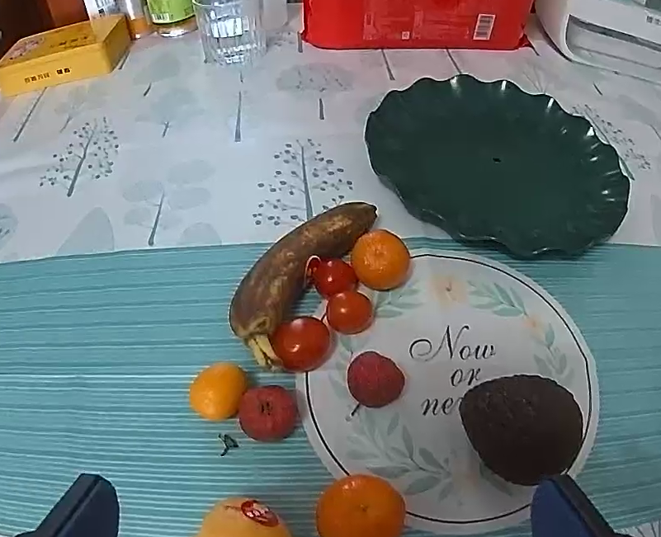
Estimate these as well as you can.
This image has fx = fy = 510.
The image puts pixel (398, 176) at a depth of 40.4 centimetres.
Of the pair pixel (323, 220) and pixel (251, 208), the one farther out is pixel (251, 208).
Weighing pixel (205, 278) against pixel (471, 371) for camera distance, the nearer is pixel (471, 371).
The distance of pixel (248, 265) from pixel (358, 300) is about 9.4 centimetres.
Pixel (358, 300) lies at roughly 32.5 centimetres from the camera.
The depth of pixel (248, 265) is 37.2 centimetres.
